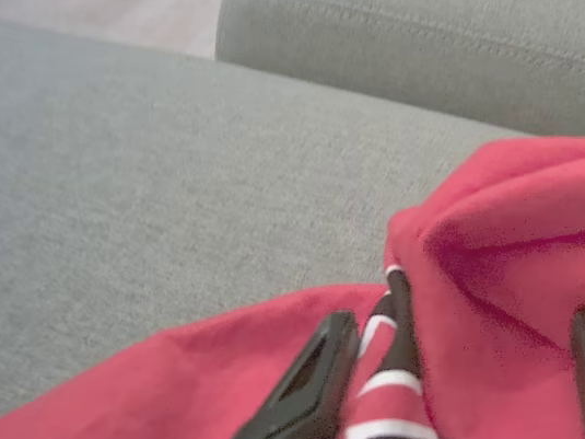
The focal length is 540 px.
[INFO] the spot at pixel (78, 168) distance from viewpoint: 24.9 cm
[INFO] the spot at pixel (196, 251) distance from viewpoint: 20.8 cm
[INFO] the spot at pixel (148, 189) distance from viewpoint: 23.4 cm
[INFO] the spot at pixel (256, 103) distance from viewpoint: 27.0 cm
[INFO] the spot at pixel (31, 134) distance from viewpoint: 26.9 cm
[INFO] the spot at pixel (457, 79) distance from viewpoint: 37.1 cm
